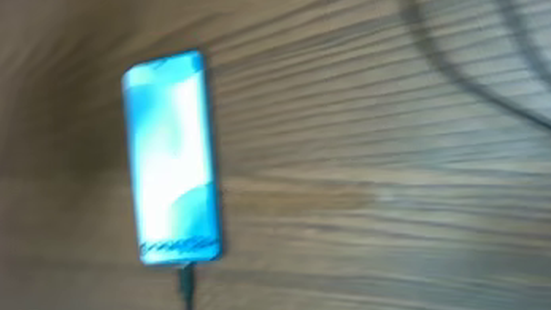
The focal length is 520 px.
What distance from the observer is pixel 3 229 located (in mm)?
505

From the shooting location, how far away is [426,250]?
1.047 ft

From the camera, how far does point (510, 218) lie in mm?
296

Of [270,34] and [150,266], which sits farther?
[150,266]

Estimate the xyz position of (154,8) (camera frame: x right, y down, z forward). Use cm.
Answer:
(-9.5, -11.7, 42.4)

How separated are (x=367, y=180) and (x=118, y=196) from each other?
0.217m

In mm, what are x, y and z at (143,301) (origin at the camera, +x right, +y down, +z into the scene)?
(-106, 119, 426)

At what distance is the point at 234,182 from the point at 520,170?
0.198 m

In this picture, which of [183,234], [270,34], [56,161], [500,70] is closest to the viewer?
[500,70]

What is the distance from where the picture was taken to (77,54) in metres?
0.463

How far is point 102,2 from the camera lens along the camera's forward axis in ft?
1.478

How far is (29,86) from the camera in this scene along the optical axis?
1.611ft

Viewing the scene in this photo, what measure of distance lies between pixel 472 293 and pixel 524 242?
0.045 meters

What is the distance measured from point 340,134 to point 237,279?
0.133 m

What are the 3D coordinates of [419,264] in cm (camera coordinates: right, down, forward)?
(9.3, 7.0, 32.1)

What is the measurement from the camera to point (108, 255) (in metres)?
0.443

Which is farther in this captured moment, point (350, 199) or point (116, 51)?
point (116, 51)

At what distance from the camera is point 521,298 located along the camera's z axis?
0.959 feet

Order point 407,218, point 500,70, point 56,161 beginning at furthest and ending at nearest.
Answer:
point 56,161, point 407,218, point 500,70

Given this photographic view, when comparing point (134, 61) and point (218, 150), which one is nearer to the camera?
point (218, 150)

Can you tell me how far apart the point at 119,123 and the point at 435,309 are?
288mm

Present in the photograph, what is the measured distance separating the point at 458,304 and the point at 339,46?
7.25 inches

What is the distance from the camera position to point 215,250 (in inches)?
15.12
